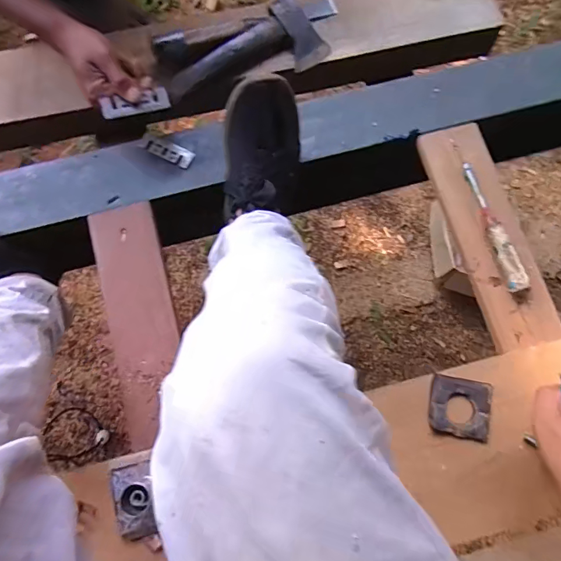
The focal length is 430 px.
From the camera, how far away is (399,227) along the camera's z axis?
63.72 inches

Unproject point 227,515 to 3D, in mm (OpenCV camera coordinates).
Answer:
(-27, 119, 219)

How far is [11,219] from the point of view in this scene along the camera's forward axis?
61.5 centimetres

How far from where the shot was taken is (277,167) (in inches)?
22.19

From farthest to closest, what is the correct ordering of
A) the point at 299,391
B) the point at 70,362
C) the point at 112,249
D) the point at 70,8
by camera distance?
the point at 70,362, the point at 70,8, the point at 112,249, the point at 299,391

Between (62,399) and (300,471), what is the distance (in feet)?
4.80

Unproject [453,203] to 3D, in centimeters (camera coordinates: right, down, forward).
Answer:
(24.9, -11.2, 61.4)

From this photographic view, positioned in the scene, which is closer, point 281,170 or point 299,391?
point 299,391

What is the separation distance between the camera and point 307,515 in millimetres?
220

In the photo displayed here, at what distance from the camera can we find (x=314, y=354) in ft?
0.79

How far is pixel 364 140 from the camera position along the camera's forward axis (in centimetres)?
64.2

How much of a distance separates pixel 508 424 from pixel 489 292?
0.17 metres

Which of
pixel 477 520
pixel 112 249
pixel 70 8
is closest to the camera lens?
pixel 477 520

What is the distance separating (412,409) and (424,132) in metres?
0.40

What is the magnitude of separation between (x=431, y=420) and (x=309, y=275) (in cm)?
30.2

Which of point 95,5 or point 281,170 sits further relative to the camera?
point 95,5

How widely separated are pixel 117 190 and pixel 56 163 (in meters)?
0.10

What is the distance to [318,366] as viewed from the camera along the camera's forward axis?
0.786 ft

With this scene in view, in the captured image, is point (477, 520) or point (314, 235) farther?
point (314, 235)

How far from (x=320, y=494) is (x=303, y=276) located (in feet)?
0.52

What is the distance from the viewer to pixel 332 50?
0.74 metres

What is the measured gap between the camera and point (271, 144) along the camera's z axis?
0.55 metres

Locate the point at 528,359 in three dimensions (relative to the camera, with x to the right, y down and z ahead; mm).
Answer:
(322, 102, 556)
